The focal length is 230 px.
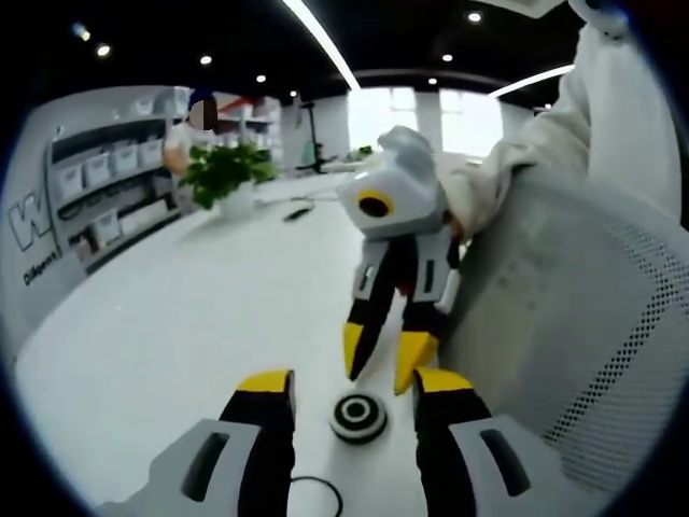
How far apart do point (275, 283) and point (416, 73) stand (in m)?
5.109

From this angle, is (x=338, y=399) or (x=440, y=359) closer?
(x=338, y=399)

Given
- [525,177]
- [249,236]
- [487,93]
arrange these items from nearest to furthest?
[525,177] → [249,236] → [487,93]

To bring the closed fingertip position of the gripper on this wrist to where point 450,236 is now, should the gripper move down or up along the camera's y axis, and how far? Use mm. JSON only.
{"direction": "up", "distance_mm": 81}

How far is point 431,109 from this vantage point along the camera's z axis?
400.1 cm

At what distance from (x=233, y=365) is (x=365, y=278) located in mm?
166

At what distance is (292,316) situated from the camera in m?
0.270

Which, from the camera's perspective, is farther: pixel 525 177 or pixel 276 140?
pixel 276 140

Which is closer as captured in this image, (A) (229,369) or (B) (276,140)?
(A) (229,369)

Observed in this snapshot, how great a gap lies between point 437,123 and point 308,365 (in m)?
5.462

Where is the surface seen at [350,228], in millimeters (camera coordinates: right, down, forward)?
(1, -85, 540)

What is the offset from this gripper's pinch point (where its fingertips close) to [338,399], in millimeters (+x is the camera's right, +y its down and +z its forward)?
(-12, 43, 35)

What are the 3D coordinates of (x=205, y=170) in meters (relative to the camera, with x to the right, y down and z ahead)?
(-0.480, -0.311, 0.598)

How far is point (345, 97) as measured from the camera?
13.806ft

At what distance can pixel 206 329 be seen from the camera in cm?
24.9

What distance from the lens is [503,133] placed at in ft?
12.141

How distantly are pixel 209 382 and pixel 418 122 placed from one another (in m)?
5.450

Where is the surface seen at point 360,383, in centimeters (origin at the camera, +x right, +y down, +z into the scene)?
(0.9, 10.5, 18.1)

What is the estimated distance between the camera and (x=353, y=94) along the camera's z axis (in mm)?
4138

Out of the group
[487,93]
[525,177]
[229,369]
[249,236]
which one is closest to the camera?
[525,177]

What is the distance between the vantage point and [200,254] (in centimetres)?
48.3

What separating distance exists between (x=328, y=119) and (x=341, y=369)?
5.545 metres

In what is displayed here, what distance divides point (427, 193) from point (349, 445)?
0.197m

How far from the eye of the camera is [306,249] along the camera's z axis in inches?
17.64

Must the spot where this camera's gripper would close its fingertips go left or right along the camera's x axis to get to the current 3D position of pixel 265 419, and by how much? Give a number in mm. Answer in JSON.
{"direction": "left", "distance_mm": 33}

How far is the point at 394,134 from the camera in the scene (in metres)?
0.153

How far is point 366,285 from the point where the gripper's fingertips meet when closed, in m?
0.095
